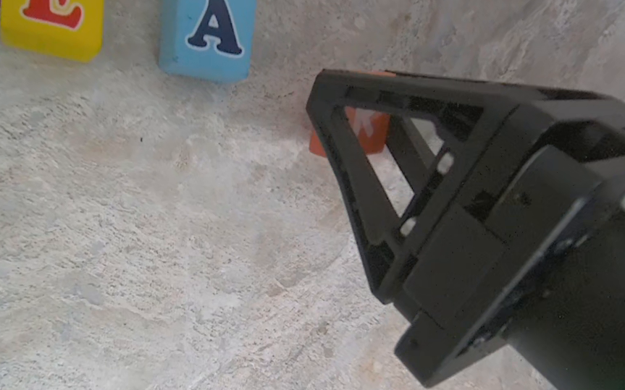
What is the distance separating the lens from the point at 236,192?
0.199 metres

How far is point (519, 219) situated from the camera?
0.432 ft

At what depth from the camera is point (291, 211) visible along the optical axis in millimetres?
214

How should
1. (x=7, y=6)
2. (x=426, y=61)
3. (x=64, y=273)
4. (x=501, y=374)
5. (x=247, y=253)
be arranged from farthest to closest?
(x=501, y=374), (x=426, y=61), (x=247, y=253), (x=64, y=273), (x=7, y=6)

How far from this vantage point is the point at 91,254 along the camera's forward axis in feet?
0.548

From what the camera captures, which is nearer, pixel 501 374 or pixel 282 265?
pixel 282 265

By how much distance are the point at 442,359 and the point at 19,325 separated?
142 millimetres

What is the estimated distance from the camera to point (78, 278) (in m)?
0.164

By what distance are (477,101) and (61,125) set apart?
0.131 metres

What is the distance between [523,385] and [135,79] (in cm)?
29.1

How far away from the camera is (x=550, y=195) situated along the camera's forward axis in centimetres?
12.7

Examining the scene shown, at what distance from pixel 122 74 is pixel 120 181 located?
0.115ft

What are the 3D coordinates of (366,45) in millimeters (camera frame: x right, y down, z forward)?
(20, -58, 227)

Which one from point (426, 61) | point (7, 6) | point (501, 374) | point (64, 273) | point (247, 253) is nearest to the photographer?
point (7, 6)

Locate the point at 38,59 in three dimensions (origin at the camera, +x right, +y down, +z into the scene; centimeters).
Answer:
(-9.1, -4.2, 15.4)

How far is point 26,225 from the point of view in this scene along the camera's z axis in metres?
0.154

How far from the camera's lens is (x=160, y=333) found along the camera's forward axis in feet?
0.605

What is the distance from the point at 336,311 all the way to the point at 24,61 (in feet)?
0.536

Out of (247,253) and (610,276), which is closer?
(610,276)

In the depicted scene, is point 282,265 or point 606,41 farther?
point 606,41

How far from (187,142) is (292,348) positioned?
0.101m

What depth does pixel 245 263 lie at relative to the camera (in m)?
0.204

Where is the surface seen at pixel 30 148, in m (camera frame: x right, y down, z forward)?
(-0.095, -0.015, 0.153)
